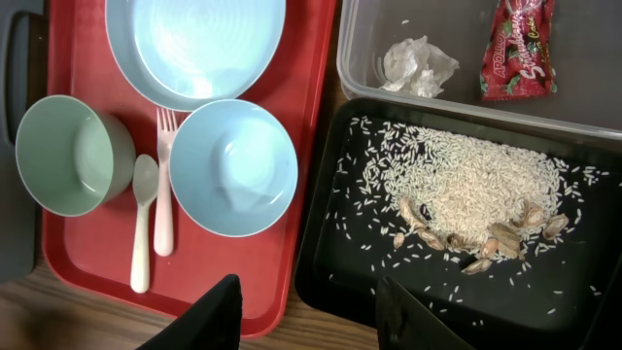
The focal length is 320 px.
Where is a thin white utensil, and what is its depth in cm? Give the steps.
Pixel: (167, 120)
Edges: (164, 256), (167, 110)
Apparent size = √((167 − 164)² + (256 − 110)²) = 146 px
True size ≈ 15.6 cm
Distance = focal length × true size / apparent size = 320 × 15.6 / 146 = 34.2 cm
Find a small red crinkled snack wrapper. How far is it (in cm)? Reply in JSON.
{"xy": [517, 77], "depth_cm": 24.8}
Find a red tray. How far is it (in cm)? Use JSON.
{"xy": [87, 241], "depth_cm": 36.9}
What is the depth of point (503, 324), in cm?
28.2
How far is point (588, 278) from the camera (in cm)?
26.4
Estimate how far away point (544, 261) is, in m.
0.269
